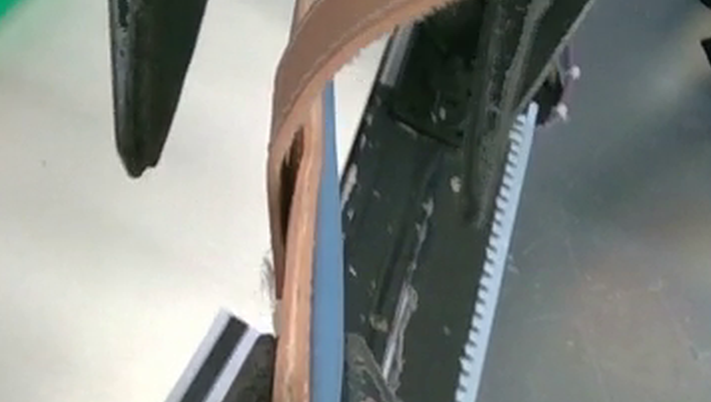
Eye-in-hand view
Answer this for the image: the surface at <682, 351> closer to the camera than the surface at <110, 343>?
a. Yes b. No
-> b
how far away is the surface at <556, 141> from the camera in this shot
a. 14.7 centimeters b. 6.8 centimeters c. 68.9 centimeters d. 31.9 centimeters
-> c
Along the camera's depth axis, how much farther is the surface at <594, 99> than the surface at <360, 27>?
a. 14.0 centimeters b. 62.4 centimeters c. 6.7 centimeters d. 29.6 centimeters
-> b
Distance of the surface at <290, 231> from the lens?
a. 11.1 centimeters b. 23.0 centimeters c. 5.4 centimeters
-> a
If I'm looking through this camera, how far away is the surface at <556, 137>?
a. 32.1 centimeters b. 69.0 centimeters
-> b
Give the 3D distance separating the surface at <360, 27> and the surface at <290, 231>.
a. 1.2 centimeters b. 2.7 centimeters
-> b
